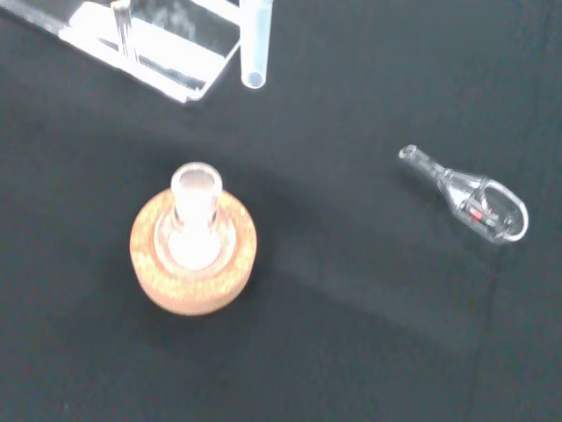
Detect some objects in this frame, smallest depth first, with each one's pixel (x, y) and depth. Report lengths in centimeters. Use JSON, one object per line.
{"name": "clear glass flask", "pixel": [195, 236], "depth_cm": 31.7}
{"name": "round wooden stand", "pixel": [182, 295], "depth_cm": 32.1}
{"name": "clear glass flask", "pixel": [482, 203], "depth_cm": 39.9}
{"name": "clear plastic tube", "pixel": [127, 49], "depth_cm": 42.0}

